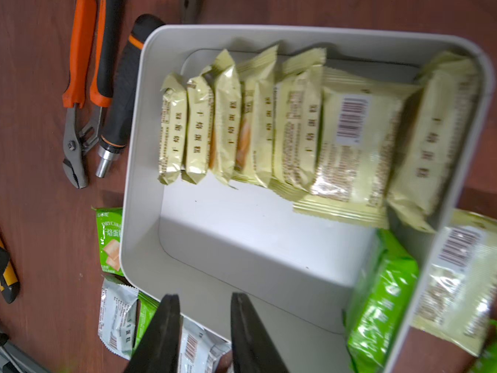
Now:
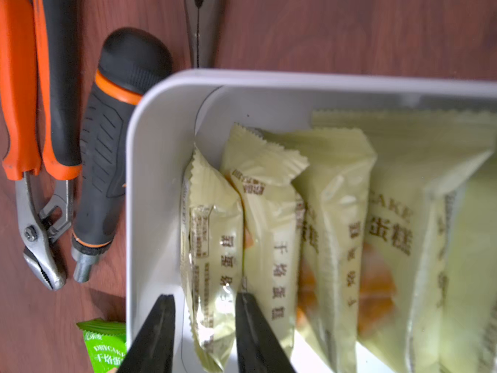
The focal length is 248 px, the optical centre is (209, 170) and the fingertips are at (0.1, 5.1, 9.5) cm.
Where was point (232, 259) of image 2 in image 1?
[180, 126]
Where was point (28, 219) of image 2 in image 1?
[71, 135]
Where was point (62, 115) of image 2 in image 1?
[106, 63]
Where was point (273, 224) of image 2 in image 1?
[197, 102]
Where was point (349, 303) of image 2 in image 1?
[229, 142]
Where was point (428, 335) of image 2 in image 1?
[263, 154]
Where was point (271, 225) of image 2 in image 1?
[196, 102]
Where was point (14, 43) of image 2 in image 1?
[83, 23]
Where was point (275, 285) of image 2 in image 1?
[196, 133]
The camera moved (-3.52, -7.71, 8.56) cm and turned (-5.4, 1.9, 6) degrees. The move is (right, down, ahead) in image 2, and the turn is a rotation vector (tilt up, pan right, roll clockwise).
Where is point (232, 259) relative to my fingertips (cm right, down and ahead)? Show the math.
Match in image 1: (180, 126)
Lens distortion: small, but non-square pixels can throw off triangulation
Depth by eye ≈ 9.3 cm
Right of the camera ≈ 0.9 cm
Down from the camera ≈ 3.1 cm
From the fingertips = (right, down, depth) - fingertips = (0.9, 3.1, 9.3) - (0.1, 5.1, 9.5) = (0.8, -2.0, -0.2) cm
Between the fingers? no
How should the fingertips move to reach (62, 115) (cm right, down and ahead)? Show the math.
Match in image 1: (106, 63)
Lens distortion: small, but non-square pixels can throw off triangulation
Depth by eye ≈ 14.6 cm
Right of the camera ≈ -8.7 cm
Down from the camera ≈ -3.0 cm
From the fingertips = (right, down, depth) - fingertips = (-8.7, -3.0, 14.6) - (0.1, 5.1, 9.5) = (-8.8, -8.1, 5.1) cm
Between the fingers? no
